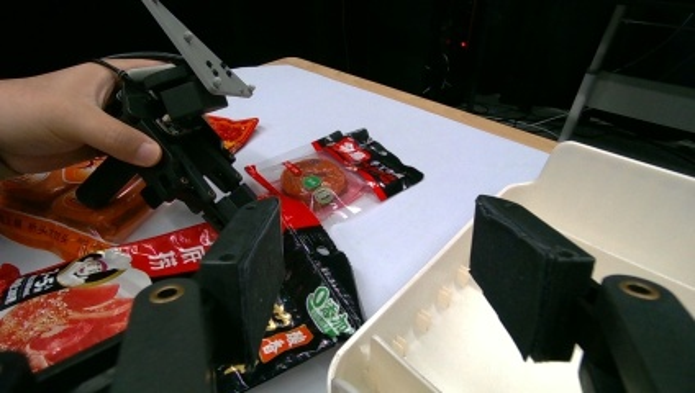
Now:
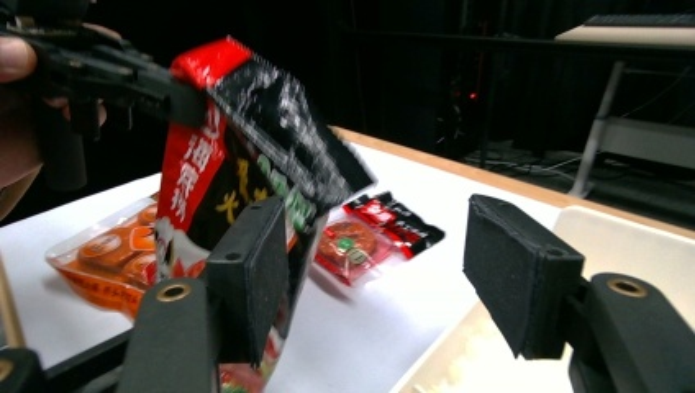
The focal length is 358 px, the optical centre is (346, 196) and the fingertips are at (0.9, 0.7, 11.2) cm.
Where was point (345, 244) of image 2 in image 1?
[311, 182]
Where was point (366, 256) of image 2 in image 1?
[334, 196]
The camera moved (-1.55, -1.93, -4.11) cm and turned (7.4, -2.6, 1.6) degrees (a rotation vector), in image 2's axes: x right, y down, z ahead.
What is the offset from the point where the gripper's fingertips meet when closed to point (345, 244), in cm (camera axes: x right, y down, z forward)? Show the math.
Same point in image 1: (311, 182)
Lens distortion: small
Corrected for the turn = (311, 182) rotated by (-7.4, 2.6, -1.6) degrees = (328, 229)
Disparity in x = 328 − 345 = -17 px
Pixels from centre = 328 − 346 = -18 px
Depth = (focal length × move right − pixels from centre × move ahead) / disparity = (358 × (-1.55) − (-18) × (-4.11)) / (-17) = (-554.9 − 73.98) / (-17) = -628.88 / (-17) = 37.0 cm
Right of the camera = (x − centre x) × depth / focal length = (345 − 346) × 37.0 / 358 = -0.1 cm
Down from the camera = (y − centre y) × depth / focal length = (244 − 196) × 37.0 / 358 = 5.0 cm
Offset = (right, down, depth) − fingertips = (-0.1, 5.0, 37.0) − (0.9, 0.7, 11.2) = (-1.0, 4.3, 25.8) cm
Between the fingers? no
